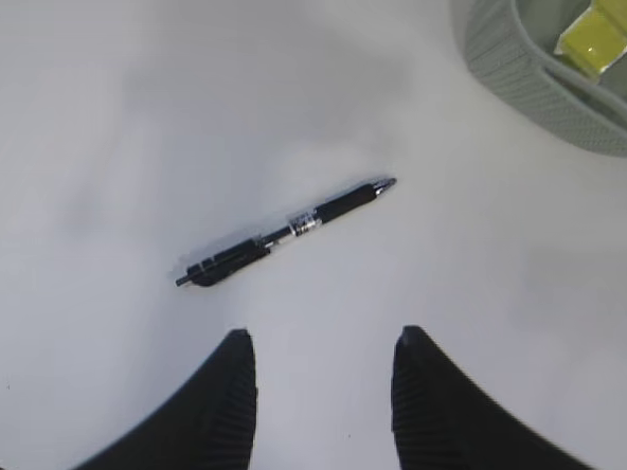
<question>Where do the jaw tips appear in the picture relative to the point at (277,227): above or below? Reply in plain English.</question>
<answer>The jaw tips appear below the point at (277,227) in the picture.</answer>
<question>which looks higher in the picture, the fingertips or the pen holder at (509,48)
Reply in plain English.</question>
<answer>In the picture, the pen holder at (509,48) appears higher than the fingertips.</answer>
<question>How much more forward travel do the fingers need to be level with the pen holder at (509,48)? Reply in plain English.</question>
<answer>Estimated 17.4 cm.</answer>
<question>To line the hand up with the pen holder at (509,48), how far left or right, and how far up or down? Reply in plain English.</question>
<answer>9.7 cm right and 5.0 cm up in the gripper's own frame.</answer>
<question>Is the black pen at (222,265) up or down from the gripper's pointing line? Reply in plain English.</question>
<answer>In the gripper's frame, pointing straight at the black pen at (222,265) requires the gripper to move down.</answer>
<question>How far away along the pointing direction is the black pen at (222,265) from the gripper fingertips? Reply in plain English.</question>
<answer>About 17.3 cm, forward only.</answer>
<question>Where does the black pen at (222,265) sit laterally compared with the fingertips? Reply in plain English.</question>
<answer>Estimate: 5.6 cm left.</answer>
